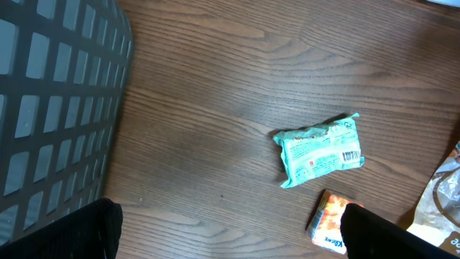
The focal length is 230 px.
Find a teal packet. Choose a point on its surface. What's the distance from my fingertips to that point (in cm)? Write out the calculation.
Where the fingertips would meet: at (228, 212), depth ≈ 9.5 cm
Teal packet: at (321, 148), depth ≈ 31.1 cm
Forward = object depth − fingertip depth = 31.1 − 9.5 = 21.6 cm
Right of the fingertips ≈ 12.2 cm
Down from the fingertips ≈ -0.9 cm
Straight-line distance = √(forward² + right² + down²) = √(21.6² + 12.2² + (-0.9)²) = 24.8 cm
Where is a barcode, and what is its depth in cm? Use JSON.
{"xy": [350, 155], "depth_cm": 31.8}
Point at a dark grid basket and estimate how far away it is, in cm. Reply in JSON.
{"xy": [66, 38], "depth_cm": 15.7}
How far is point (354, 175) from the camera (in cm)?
34.4
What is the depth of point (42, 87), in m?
0.146
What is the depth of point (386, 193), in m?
0.348
